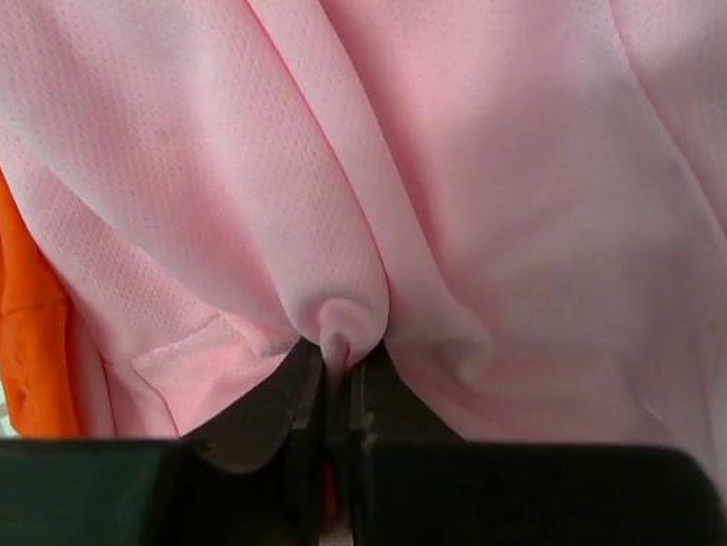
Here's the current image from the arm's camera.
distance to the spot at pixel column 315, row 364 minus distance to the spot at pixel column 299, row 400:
2 centimetres
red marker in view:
no
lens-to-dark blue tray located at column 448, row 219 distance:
not in view
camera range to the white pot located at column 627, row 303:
no white pot in this image
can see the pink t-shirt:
yes
